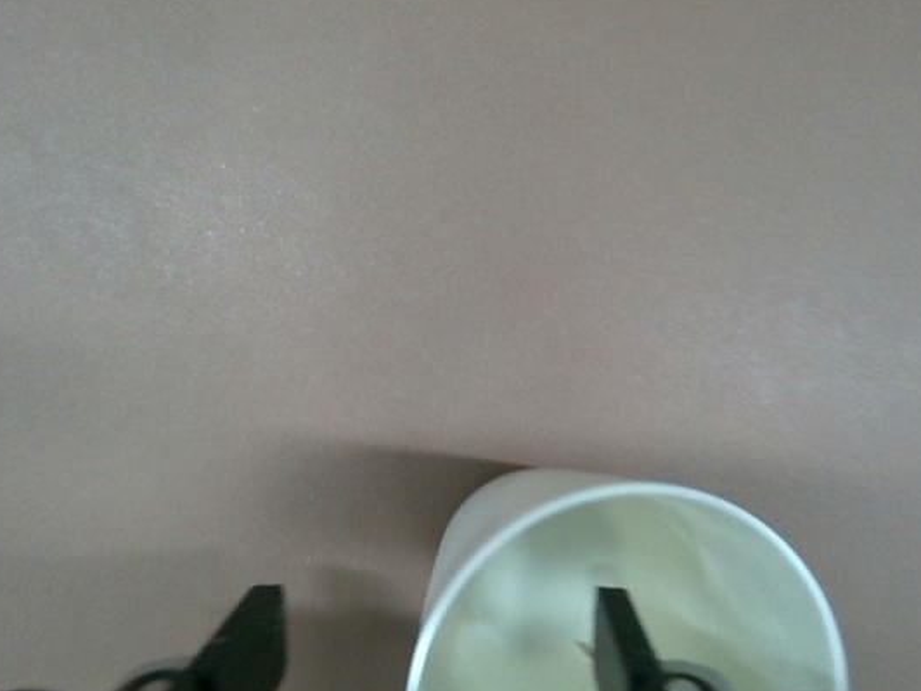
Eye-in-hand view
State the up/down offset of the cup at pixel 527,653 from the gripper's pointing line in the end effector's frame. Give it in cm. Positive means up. -1.6
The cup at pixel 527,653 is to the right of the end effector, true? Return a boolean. True
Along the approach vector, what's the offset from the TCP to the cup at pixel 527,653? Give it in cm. 2.4
